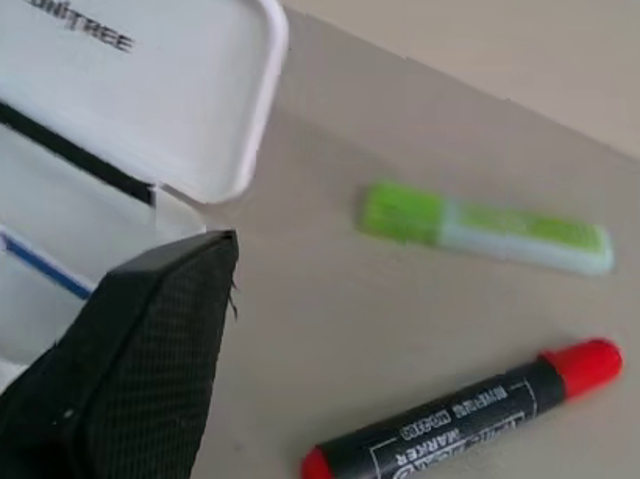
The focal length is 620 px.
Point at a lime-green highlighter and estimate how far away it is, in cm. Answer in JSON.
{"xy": [486, 228], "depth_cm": 27.2}
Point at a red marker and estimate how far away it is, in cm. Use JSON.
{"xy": [459, 426], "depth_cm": 20.2}
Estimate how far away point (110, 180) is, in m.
0.265
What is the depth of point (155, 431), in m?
0.069
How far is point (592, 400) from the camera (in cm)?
23.5
